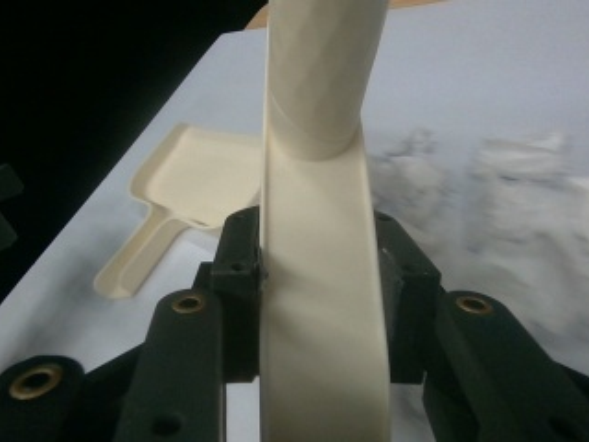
Operator: Given the spot at pixel (253, 402) and the spot at pixel (370, 400), return the one closer to the camera.
Robot: the spot at pixel (370, 400)
Operator: If you measured from the camera, would the spot at pixel (175, 214) or the spot at pixel (479, 218) be closer?
Robot: the spot at pixel (479, 218)
Operator: Measured from the camera, is the spot at pixel (416, 234) farther than the spot at pixel (545, 302)?
Robot: yes
Operator: How far back from the lens is the spot at pixel (166, 409)?
Robot: roughly 49 millimeters
Operator: Say how far the spot at pixel (416, 234) is from the spot at pixel (253, 402).
Robot: roughly 129 millimeters
Operator: how far the spot at pixel (166, 409) from the spot at pixel (545, 302)
Robot: roughly 178 millimeters
